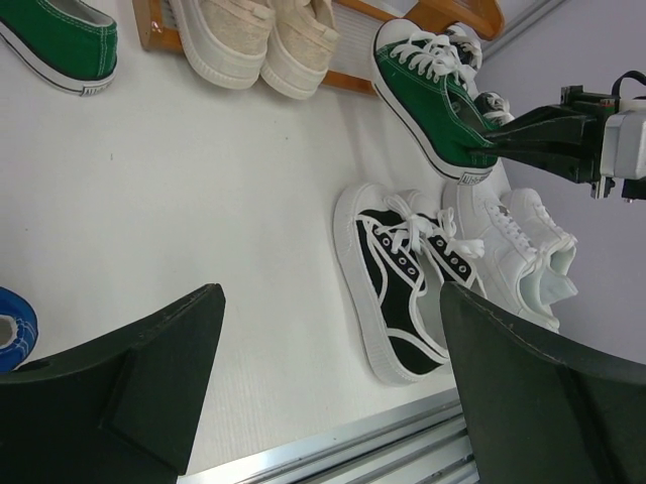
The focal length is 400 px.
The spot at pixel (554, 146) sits 34.6 centimeters from the camera.
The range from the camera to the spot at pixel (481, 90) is 95.2 centimeters.
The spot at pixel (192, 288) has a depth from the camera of 35.7 centimeters.
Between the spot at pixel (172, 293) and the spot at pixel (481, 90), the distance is 89.6 centimeters.
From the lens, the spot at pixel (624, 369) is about 6.9 centimeters away.
